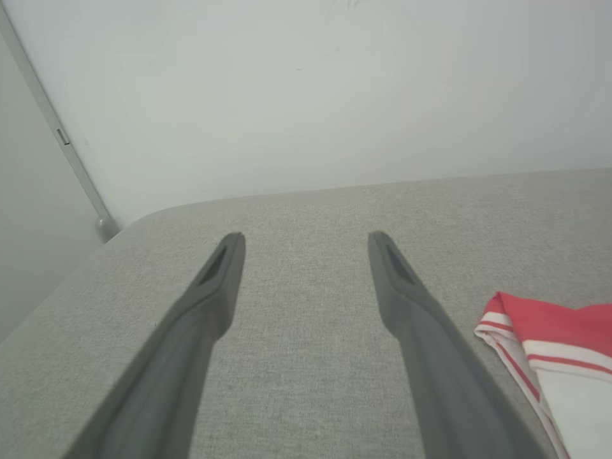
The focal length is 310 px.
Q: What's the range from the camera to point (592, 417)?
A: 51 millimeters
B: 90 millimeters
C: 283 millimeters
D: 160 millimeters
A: D
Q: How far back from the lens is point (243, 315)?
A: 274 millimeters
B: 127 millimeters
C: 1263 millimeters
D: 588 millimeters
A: A
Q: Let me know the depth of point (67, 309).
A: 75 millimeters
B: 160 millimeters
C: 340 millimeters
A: C
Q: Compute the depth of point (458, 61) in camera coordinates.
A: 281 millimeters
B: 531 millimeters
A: B
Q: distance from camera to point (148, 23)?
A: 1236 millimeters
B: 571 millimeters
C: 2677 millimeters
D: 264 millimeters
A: B
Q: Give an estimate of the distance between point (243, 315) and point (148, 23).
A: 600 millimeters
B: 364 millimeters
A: A
